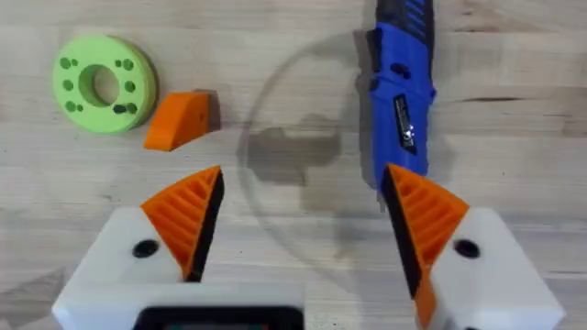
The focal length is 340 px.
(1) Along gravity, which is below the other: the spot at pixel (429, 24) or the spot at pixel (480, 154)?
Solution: the spot at pixel (480, 154)
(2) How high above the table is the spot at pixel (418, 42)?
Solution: 37 millimeters
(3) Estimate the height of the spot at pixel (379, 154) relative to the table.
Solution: 35 millimeters
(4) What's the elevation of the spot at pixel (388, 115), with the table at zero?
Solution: 39 millimeters
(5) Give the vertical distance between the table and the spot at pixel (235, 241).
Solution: 0 millimeters
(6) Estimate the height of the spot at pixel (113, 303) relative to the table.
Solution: 254 millimeters
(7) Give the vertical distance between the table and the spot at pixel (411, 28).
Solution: 37 millimeters
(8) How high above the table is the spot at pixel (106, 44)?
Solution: 20 millimeters
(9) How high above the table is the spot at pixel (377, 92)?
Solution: 35 millimeters
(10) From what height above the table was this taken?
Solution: 321 millimeters
